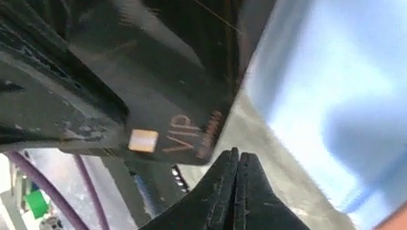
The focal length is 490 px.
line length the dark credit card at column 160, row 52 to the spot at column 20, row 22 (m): 0.038
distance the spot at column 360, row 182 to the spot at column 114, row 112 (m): 0.079
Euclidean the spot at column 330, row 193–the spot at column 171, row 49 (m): 0.071
